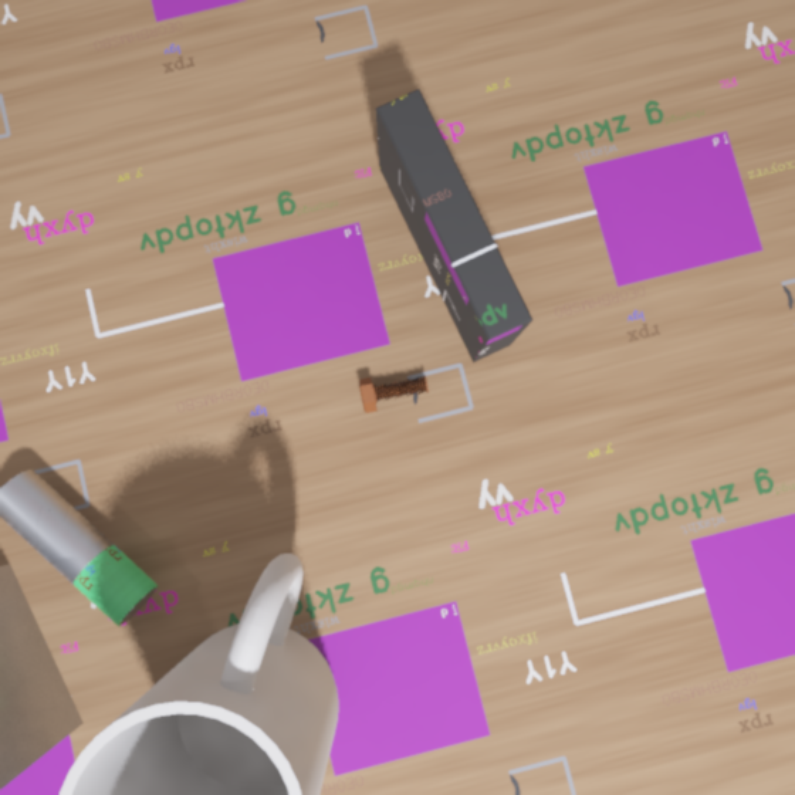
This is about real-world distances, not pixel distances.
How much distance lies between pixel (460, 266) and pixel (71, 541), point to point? about 18.2cm
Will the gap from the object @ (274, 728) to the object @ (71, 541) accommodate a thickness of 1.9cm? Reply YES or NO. YES
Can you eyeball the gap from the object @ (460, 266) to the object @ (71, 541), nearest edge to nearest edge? about 15.7cm
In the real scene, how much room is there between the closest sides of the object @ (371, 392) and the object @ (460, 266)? about 2.1cm
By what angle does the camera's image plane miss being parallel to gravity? about 85°
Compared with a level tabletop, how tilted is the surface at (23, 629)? about 90°
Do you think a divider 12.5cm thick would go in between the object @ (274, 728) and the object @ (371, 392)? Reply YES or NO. NO
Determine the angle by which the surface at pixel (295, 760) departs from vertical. about 1°
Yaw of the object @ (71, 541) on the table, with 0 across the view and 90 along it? about 41°
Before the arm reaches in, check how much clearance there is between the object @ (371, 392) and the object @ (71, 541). about 10.8cm
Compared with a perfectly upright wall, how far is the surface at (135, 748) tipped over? about 0°
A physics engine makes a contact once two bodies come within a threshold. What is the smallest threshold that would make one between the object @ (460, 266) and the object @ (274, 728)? about 10.0cm
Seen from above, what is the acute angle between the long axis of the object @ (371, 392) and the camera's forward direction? about 80°
